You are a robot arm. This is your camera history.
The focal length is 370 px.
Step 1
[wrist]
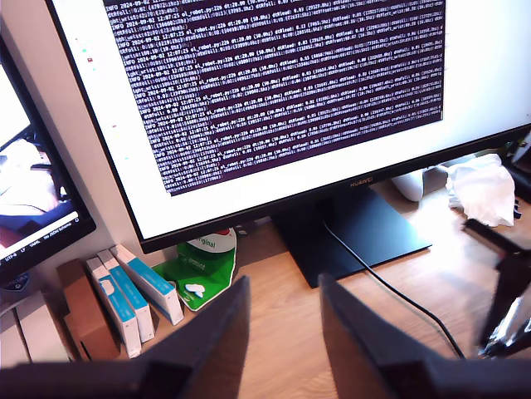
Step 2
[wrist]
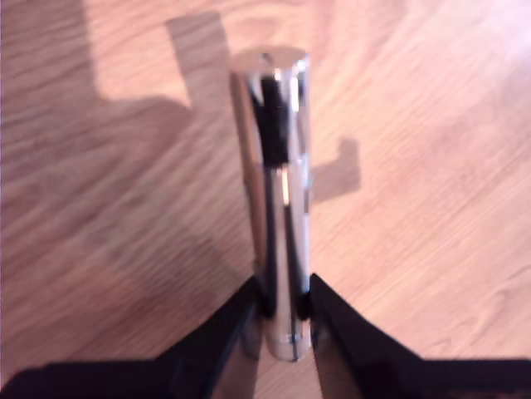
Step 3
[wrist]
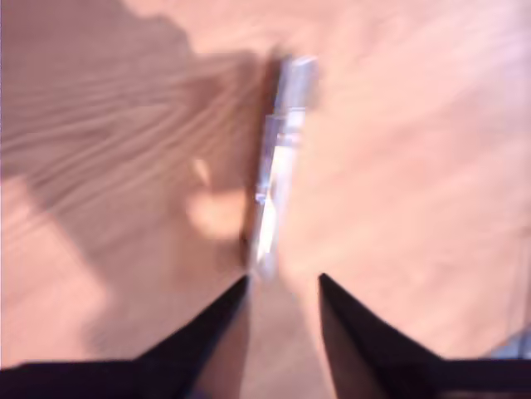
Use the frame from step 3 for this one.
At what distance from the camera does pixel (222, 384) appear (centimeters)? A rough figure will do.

That's 10 centimeters.

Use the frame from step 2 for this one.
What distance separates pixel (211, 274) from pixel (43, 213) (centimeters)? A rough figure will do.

Best guess: 6 centimeters.

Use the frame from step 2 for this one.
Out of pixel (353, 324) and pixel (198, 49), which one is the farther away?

Looks like pixel (198, 49).

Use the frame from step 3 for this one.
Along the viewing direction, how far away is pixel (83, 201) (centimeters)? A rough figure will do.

Roughly 17 centimeters.

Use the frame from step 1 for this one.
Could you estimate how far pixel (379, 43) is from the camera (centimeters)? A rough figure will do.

42 centimeters, roughly.

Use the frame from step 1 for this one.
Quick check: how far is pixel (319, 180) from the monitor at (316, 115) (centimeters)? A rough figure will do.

8 centimeters

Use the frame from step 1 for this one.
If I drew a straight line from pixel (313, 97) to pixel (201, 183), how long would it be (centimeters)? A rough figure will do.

roughly 16 centimeters

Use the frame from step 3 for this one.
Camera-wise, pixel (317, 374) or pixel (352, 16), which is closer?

Pixel (352, 16) sits closer.

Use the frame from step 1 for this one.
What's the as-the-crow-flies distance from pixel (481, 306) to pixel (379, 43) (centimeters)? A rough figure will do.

Close to 32 centimeters.

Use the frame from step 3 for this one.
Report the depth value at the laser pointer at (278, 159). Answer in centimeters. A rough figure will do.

Around 19 centimeters.

